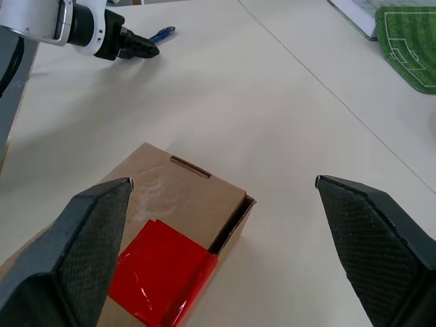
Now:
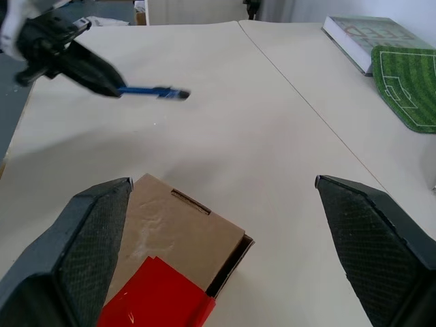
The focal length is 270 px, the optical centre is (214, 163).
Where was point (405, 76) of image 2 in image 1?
[412, 37]
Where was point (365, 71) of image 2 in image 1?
[369, 35]
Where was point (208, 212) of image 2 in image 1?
[208, 176]
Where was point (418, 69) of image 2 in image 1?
[426, 28]
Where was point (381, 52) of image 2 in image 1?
[385, 13]
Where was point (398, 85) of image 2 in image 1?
[405, 47]
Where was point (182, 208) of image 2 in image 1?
[182, 173]
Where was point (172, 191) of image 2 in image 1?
[171, 157]
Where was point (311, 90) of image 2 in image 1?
[313, 58]
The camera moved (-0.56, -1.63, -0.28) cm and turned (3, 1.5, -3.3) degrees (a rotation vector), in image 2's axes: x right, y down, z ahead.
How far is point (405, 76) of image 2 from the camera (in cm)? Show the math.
Same point in image 1: (412, 37)
Lens distortion: small
Without the rotation = (412, 37) rotated by (-3, -1.5, 3.3) degrees = (404, 67)
Shift in y = 67 - 76 = -9 px, too small to triangulate
Depth ~ 47.7 cm
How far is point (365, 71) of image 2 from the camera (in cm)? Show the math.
Same point in image 1: (369, 35)
Lens distortion: small
Without the rotation = (369, 35) rotated by (-3, -1.5, 3.3) degrees = (363, 62)
Shift in y = 62 - 71 = -9 px, too small to triangulate
Depth ~ 50.5 cm
